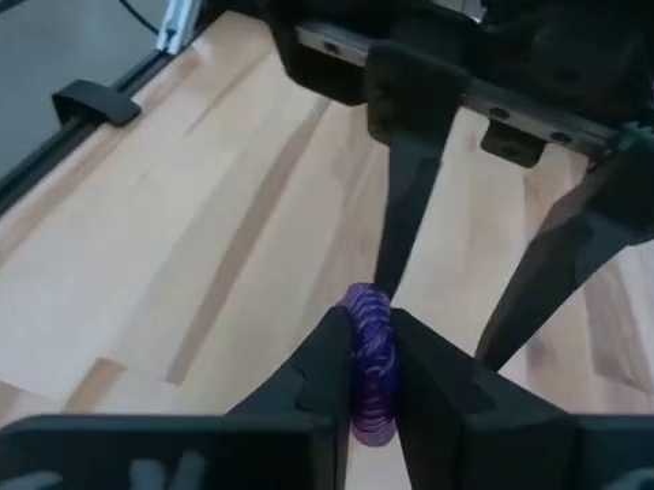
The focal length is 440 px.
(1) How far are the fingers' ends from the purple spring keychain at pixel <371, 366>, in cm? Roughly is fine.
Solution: 2cm.
